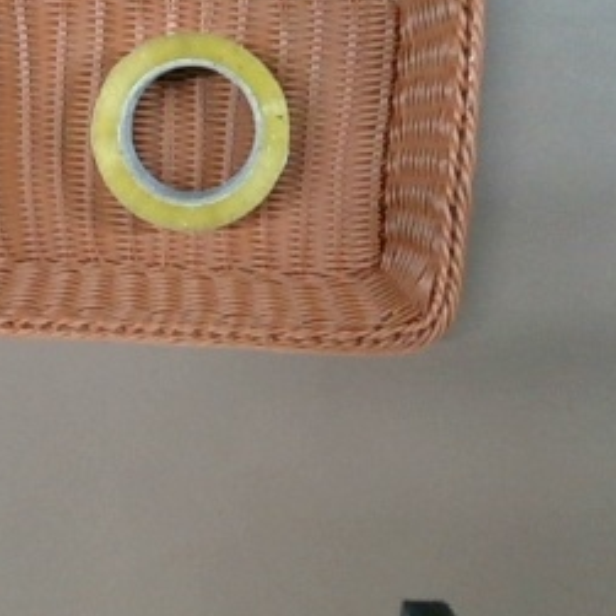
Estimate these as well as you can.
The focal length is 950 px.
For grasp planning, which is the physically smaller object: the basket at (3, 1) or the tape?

The tape

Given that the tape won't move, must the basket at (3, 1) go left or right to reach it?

Right

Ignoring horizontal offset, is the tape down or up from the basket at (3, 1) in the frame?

Down

